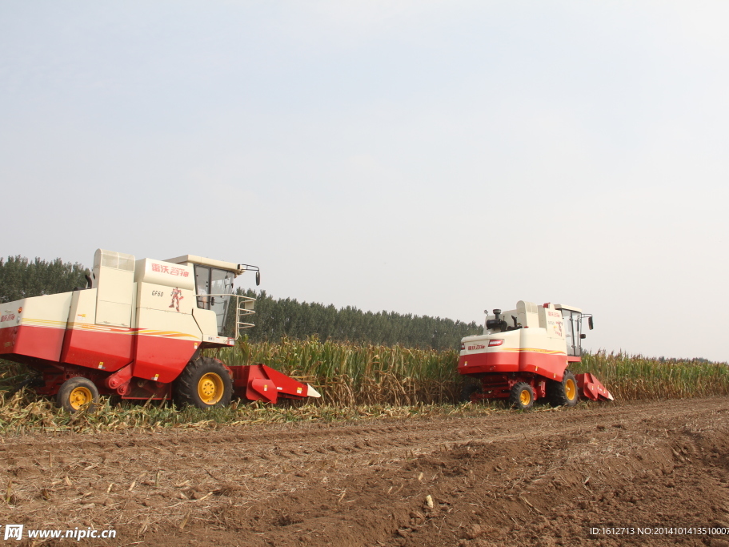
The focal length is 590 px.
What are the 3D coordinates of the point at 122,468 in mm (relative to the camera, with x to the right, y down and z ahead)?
(-2326, 1867, 5578)

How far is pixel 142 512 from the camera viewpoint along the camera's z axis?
170 inches

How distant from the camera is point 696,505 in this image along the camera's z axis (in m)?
4.45

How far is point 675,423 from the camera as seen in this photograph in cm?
911

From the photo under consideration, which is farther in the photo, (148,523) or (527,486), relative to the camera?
(527,486)

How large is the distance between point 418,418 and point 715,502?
23.4 ft

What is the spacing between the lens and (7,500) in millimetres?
4394

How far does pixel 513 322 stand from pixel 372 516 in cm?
1107

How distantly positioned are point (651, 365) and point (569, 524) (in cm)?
1935

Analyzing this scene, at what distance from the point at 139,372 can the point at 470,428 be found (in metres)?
5.51

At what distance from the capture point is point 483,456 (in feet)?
19.6

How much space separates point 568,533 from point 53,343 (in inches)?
298

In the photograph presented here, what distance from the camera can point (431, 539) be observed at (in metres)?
3.82

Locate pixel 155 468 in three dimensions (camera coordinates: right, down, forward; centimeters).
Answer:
(-203, 190, 564)

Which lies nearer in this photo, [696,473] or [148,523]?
[148,523]

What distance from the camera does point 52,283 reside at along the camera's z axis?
109 ft

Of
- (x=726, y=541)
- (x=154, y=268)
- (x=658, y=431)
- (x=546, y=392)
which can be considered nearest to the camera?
(x=726, y=541)

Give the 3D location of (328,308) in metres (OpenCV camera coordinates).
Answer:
(-2.56, 2.51, 41.41)

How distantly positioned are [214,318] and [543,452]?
6.44 m

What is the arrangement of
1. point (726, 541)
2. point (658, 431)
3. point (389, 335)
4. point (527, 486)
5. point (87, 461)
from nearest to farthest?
point (726, 541), point (527, 486), point (87, 461), point (658, 431), point (389, 335)

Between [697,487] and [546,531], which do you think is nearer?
[546,531]

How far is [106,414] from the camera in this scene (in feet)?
27.4

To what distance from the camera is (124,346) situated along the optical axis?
30.1 feet
